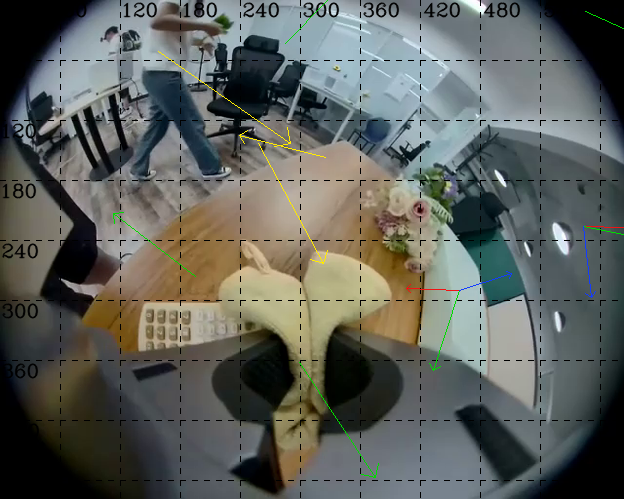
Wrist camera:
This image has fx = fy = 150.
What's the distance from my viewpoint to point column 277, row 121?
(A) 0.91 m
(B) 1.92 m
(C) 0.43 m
B
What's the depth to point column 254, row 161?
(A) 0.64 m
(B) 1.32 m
B
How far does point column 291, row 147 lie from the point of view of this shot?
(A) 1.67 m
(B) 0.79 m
A
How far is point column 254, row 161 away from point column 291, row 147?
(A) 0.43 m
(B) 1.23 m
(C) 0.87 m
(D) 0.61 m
D
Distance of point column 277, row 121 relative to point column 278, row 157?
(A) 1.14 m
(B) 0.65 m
A
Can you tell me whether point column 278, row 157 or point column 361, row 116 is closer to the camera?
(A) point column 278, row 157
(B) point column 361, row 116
A
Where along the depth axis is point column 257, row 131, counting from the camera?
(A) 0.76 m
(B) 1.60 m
B
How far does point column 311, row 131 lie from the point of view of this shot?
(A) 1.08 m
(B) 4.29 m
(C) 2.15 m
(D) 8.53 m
C
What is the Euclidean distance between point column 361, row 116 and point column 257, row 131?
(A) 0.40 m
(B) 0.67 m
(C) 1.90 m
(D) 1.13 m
C
